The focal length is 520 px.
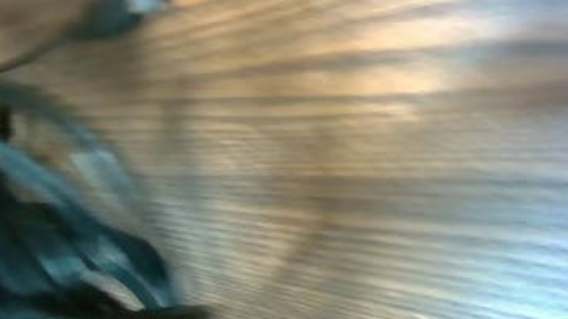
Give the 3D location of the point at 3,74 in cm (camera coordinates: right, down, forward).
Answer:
(-13.6, -4.2, 24.0)

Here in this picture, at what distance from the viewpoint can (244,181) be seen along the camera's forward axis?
0.173 m

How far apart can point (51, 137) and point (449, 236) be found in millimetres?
184

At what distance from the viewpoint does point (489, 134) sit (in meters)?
0.124

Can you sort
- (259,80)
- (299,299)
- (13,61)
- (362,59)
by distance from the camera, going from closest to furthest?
(362,59)
(259,80)
(299,299)
(13,61)

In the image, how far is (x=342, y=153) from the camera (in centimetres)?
14.8

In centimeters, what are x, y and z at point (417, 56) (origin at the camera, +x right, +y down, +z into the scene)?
(3.0, -2.3, 12.6)

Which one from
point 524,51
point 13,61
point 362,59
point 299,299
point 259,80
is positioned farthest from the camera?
point 13,61

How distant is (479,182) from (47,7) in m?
0.170

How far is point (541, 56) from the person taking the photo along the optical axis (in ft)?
0.370

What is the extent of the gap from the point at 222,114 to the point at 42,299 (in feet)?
0.269

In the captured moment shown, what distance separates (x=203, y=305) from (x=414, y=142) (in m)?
0.124

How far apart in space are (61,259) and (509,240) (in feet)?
0.411

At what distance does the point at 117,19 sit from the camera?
180mm

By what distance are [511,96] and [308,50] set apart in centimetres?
5.0

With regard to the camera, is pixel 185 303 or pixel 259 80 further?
pixel 185 303

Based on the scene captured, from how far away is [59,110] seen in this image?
0.735 feet

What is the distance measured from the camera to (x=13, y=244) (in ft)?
0.468

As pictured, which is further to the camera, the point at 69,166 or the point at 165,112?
the point at 69,166

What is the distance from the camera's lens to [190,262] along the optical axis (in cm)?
20.8

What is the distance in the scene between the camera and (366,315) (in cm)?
16.4

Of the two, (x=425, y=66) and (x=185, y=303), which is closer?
(x=425, y=66)

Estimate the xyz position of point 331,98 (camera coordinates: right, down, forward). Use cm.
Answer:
(1.2, -1.6, 14.3)
